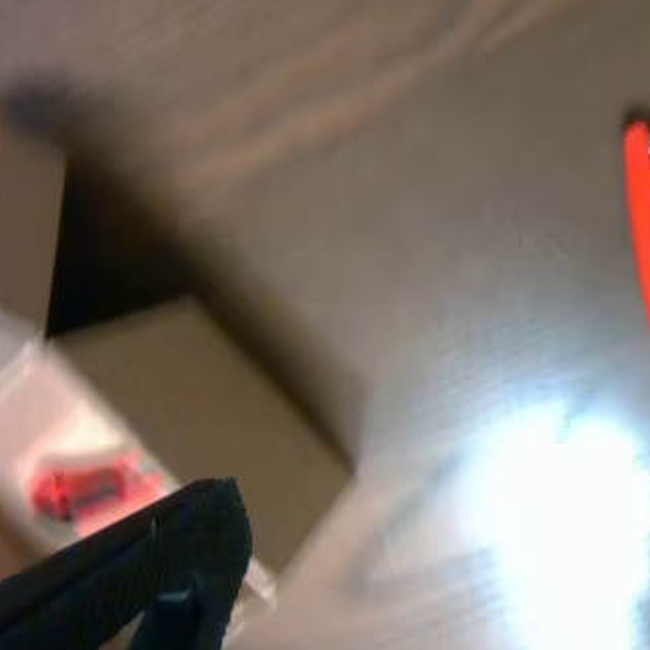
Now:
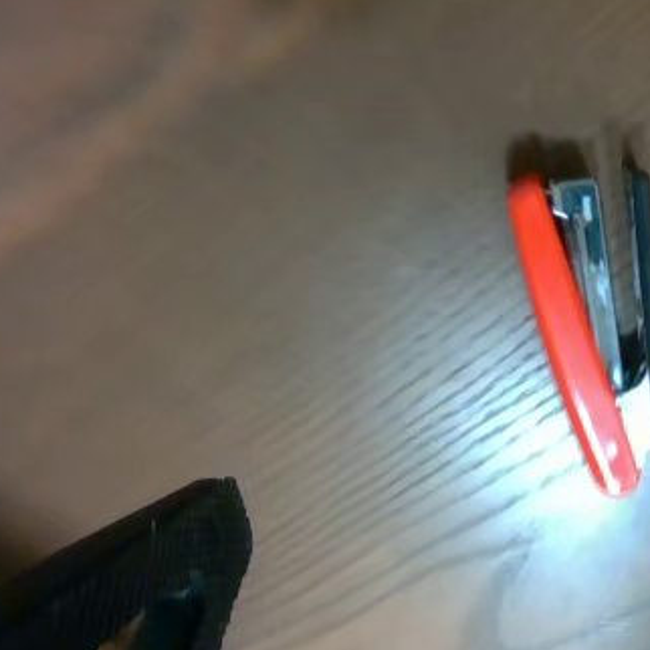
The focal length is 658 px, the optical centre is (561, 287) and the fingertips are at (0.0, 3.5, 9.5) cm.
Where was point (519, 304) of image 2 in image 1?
[617, 211]
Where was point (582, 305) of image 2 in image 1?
out of view
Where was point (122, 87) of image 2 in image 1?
[419, 45]
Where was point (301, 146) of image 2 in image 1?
[507, 94]
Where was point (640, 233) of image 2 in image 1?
out of view
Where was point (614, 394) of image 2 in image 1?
out of view
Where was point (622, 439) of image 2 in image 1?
out of view
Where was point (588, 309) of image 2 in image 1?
out of view
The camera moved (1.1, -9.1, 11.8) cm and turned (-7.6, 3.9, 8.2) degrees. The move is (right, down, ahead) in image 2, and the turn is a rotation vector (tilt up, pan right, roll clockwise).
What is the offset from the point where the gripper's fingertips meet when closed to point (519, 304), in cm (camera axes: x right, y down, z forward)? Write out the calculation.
Match in image 1: (617, 211)
Lens distortion: small
Without the rotation = (617, 211) rotated by (7.6, -3.9, -8.2) degrees = (555, 117)
Disparity in y = 117 − 304 = -187 px
Pixels from centre = 117 − 287 = -170 px
Depth = (focal length × move down − pixels from centre × move ahead) ÷ disparity = (658 × (-9.1) − (-170) × 11.8) ÷ (-187) = (-5987.8 − (-2006)) ÷ (-187) = -3981.8 ÷ (-187) = 21.3 cm
Right of the camera = (x − centre x) × depth ÷ focal length = (519 − 561) × 21.3 ÷ 658 = -1.4 cm
Down from the camera = (y − centre y) × depth ÷ focal length = (304 − 287) × 21.3 ÷ 658 = 0.6 cm
Offset = (right, down, depth) − fingertips = (-1.4, 0.6, 21.3) − (0.0, 3.5, 9.5) = (-1.4, -2.9, 11.8) cm
Between the fingers? no
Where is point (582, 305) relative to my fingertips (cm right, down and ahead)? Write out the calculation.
Match in image 1: out of view, so can't triangulate
Estimated depth ≈ 18.9 cm
Right of the camera = (x − centre x) × depth ÷ focal length = (582 − 561) × 18.9 ÷ 658 = 0.6 cm
Down from the camera = (y − centre y) × depth ÷ focal length = (305 − 287) × 18.9 ÷ 658 = 0.5 cm
Offset = (right, down, depth) − fingertips = (0.6, 0.5, 18.9) − (0.0, 3.5, 9.5) = (0.6, -3.0, 9.4) cm
Between the fingers? no
